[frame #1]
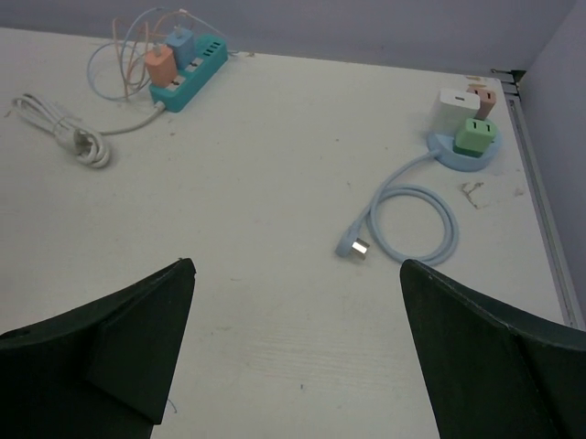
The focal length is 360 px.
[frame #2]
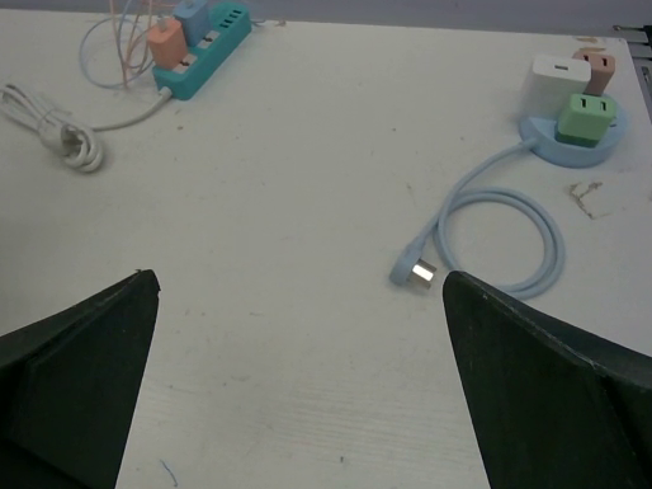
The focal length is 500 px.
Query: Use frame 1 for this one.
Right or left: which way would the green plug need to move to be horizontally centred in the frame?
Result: Left
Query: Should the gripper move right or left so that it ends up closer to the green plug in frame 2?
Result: Right
